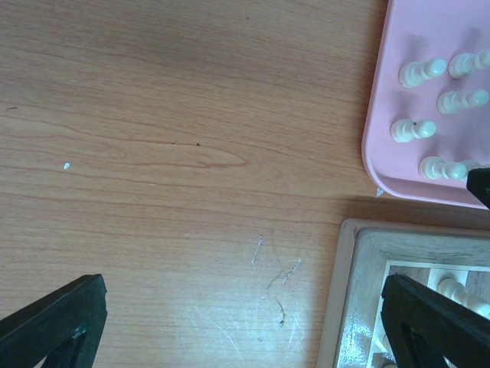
How far are the fingers' ends from the pink tray near column 423, row 31? Give it in cm. A rough figure will do. Digits only.
Answer: 21
